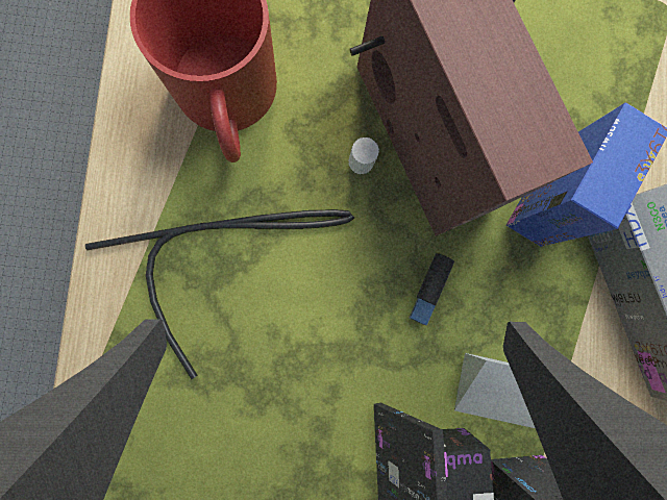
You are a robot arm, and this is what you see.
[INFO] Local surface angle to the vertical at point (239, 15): 1 degree
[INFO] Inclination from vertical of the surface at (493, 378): 45 degrees
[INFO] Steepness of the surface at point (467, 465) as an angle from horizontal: 0 degrees
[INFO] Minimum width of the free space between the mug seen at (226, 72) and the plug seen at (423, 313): 16.7 centimetres
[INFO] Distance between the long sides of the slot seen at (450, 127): 1.3 centimetres
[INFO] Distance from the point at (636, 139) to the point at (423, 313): 18.1 centimetres
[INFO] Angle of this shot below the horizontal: 83 degrees
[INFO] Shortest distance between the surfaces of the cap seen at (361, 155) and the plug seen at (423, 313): 8.5 centimetres
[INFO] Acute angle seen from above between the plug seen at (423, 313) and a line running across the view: 65 degrees
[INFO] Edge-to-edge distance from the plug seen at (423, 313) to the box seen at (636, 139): 5.5 centimetres
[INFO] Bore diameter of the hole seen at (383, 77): 4.0 centimetres
